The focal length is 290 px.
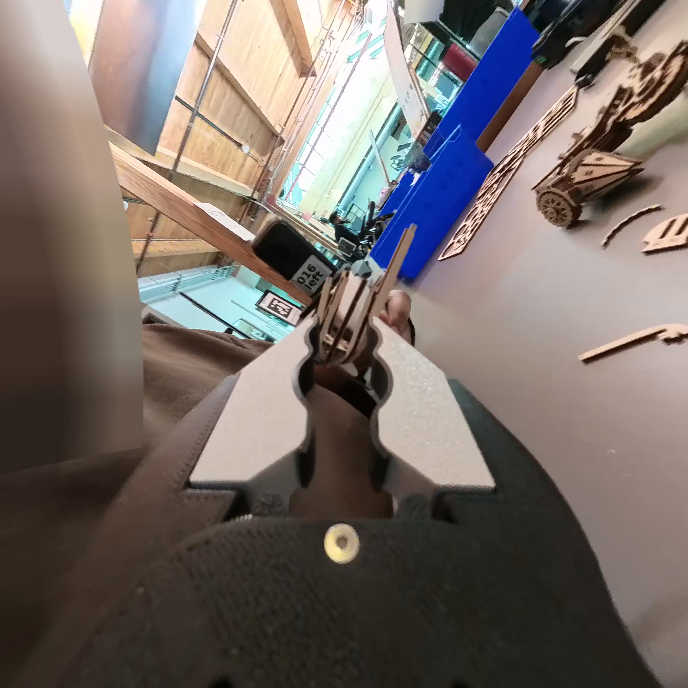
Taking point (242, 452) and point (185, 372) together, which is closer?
point (242, 452)

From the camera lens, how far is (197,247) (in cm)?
473.3

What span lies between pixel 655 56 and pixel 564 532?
0.345 meters

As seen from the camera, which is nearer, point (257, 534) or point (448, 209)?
point (257, 534)

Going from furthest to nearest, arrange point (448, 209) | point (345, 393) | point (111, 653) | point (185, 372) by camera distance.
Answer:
point (448, 209) → point (345, 393) → point (185, 372) → point (111, 653)

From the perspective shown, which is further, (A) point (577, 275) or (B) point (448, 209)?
(B) point (448, 209)

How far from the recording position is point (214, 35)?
3.056 m

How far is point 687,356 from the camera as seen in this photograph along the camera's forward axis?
0.125m

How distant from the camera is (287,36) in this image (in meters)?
4.329

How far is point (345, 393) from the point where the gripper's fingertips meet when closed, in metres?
0.242

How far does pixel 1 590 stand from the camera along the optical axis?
13.6 cm

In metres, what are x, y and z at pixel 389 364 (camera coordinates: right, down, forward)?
(0.016, 0.007, 0.099)

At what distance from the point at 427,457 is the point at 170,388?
0.270 m

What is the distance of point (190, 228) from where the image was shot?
194.9 cm

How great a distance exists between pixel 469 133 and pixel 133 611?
98.1cm

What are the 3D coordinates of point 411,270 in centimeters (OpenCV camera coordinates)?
(14.7, -16.1, 62.7)

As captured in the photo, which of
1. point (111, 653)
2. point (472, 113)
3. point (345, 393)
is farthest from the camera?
point (472, 113)

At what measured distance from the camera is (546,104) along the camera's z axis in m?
0.490

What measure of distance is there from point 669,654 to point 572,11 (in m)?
0.825

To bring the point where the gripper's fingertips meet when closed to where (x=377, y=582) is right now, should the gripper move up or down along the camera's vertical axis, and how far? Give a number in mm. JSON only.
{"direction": "down", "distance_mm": 52}

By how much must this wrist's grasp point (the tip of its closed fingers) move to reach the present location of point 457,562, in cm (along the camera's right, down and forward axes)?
(1.9, 5.0, -10.5)

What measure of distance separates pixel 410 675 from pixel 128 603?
0.135ft

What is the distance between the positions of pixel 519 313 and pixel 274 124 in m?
6.058

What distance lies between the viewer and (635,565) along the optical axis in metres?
0.104

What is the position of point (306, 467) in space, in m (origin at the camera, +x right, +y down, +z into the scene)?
(-0.010, 0.031, 0.073)

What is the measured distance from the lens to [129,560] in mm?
51

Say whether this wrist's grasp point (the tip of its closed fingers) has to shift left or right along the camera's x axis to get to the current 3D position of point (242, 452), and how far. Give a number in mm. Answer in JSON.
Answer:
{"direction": "left", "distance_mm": 24}
